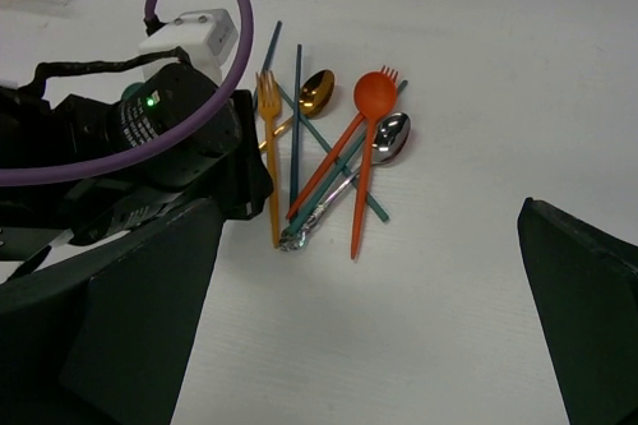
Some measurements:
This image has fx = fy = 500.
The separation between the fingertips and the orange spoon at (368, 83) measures 34.3 centimetres.
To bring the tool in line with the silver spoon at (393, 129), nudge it right.
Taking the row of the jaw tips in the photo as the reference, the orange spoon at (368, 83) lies above it.
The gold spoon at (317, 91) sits 34.8 centimetres from the gripper's fingertips.
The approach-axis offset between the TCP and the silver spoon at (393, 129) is 22.6 centimetres.
